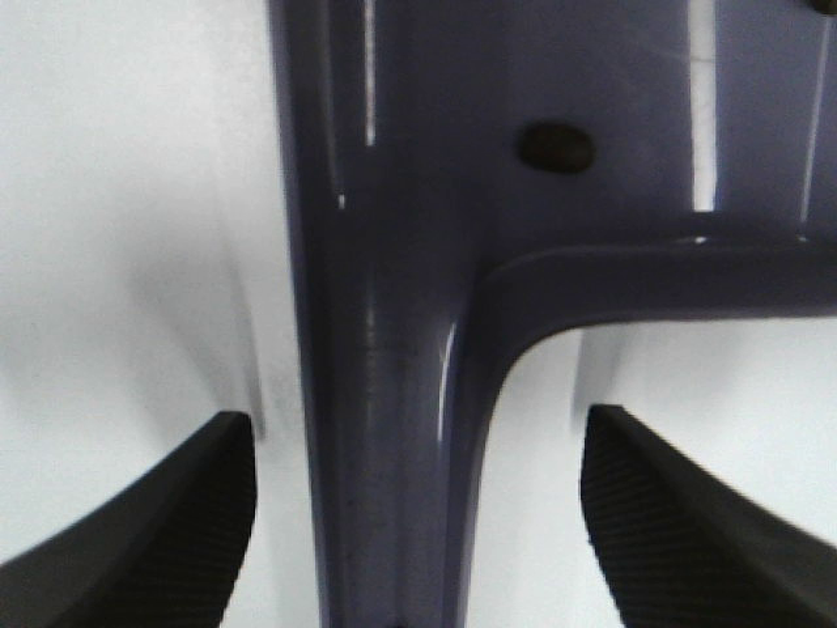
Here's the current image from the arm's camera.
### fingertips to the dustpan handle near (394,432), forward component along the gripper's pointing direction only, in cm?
around 1.3 cm

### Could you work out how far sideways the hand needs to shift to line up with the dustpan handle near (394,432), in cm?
left: 0.4 cm

